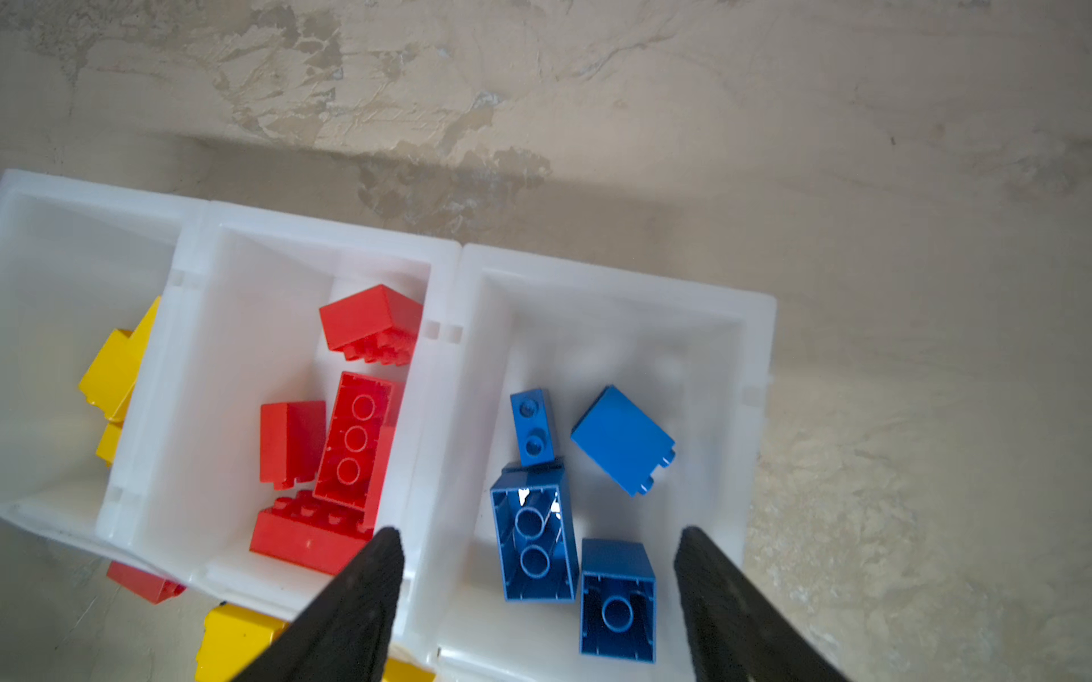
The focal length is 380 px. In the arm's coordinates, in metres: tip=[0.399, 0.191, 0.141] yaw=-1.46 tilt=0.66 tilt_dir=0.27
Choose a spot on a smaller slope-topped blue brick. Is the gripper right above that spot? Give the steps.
Smaller slope-topped blue brick: pixel (616, 432)
Going straight down, the gripper lands at: (563, 496)
Gap right in the image ≈ 0.025 m
Gap up in the image ≈ 0.025 m
Image right, in the arm's axes = (cos(yaw), sin(yaw)) = (cos(-1.46), sin(-1.46)) = (0.111, -0.994)
Image up, in the arm's axes = (-sin(yaw), cos(yaw)) = (0.994, 0.111)
Move = gap right × image right + gap up × image up = 0.025 × (0.111, -0.994) + 0.025 × (0.994, 0.111) = (0.028, -0.022) m
Goal = tip + move = (0.399, 0.191) + (0.028, -0.022) = (0.427, 0.169) m
Distance to move = √(0.028² + (-0.022)²) = 0.036 m
Lined up (within 0.02 m)? 0.036 ≥ 0.02, so no
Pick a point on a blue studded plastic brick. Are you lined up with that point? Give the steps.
Blue studded plastic brick: pixel (620, 578)
Going straight down, the gripper lands at: (563, 496)
Gap right in the image ≈ 0.025 m
Gap up in the image ≈ -0.034 m
Image right, in the arm's axes = (cos(yaw), sin(yaw)) = (cos(-1.46), sin(-1.46)) = (0.111, -0.994)
Image up, in the arm's axes = (-sin(yaw), cos(yaw)) = (0.994, 0.111)
Move = gap right × image right + gap up × image up = 0.025 × (0.111, -0.994) + (-0.034) × (0.994, 0.111) = (-0.031, -0.029) m
Goal = tip + move = (0.399, 0.191) + (-0.031, -0.029) = (0.368, 0.162) m
Distance to move = √((-0.031)² + (-0.029)²) = 0.042 m
Lined up (within 0.02 m)? 0.042 ≥ 0.02, so no
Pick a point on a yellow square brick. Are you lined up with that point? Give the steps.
Yellow square brick: pixel (104, 444)
Going straight down, the gripper lands at: (563, 496)
Gap right in the image ≈ -0.284 m
Gap up in the image ≈ 0.014 m
Image right, in the arm's axes = (cos(yaw), sin(yaw)) = (cos(-1.46), sin(-1.46)) = (0.111, -0.994)
Image up, in the arm's axes = (-sin(yaw), cos(yaw)) = (0.994, 0.111)
Move = gap right × image right + gap up × image up = -0.284 × (0.111, -0.994) + 0.014 × (0.994, 0.111) = (-0.018, 0.284) m
Goal = tip + move = (0.399, 0.191) + (-0.018, 0.284) = (0.381, 0.475) m
Distance to move = √((-0.018)² + 0.284²) = 0.285 m
Lined up (within 0.02 m)? 0.285 ≥ 0.02, so no
